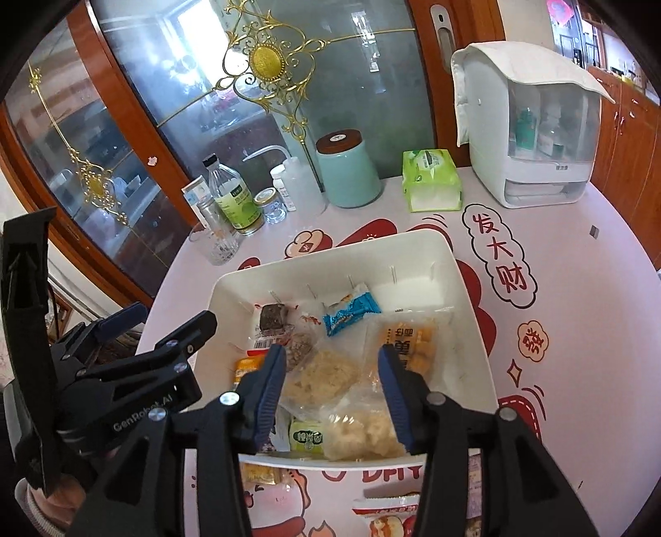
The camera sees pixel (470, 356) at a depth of 21.2 cm.
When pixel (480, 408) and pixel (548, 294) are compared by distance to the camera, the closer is pixel (480, 408).
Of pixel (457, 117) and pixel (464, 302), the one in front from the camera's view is pixel (464, 302).
